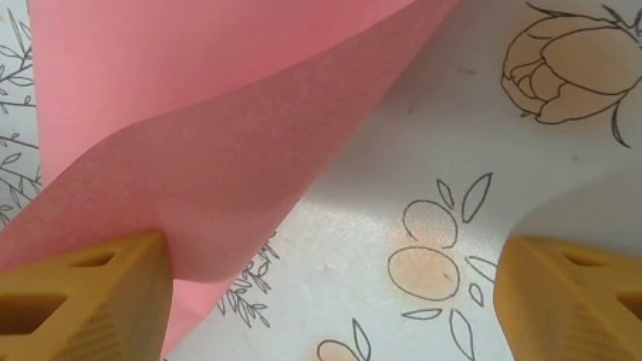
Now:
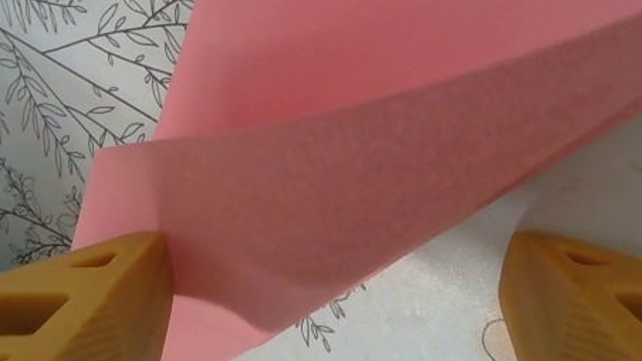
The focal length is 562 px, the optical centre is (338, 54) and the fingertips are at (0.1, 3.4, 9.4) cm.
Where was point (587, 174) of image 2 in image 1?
[421, 89]
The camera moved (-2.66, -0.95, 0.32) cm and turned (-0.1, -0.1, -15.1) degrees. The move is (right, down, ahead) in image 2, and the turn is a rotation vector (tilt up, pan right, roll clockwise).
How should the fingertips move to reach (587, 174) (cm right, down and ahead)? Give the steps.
In image 1: (421, 89)
Lens distortion: small
With the camera's turn undone = (421, 89) rotated by (0.1, 0.1, 15.1) degrees = (410, 109)
Parallax in x = 410 - 587 = -177 px
Pixels from centre = 410 - 338 = 72 px
Depth = (focal length · move right - pixels from centre · move ahead) / parallax = (562 · (-2.66) - 72 · 0.32) / (-177) = (-1494.92 - 23.04) / (-177) = -1517.96 / (-177) = 8.6 cm
Right of the camera = (x - centre x) · depth / focal length = (587 - 338) · 8.6 / 562 = 3.8 cm
Down from the camera = (y - centre y) · depth / focal length = (174 - 54) · 8.6 / 562 = 1.8 cm
Offset = (right, down, depth) - fingertips = (3.8, 1.8, 8.6) - (0.1, 3.4, 9.4) = (3.7, -1.6, -0.8) cm
Would the fingertips close on that exact spot? maybe
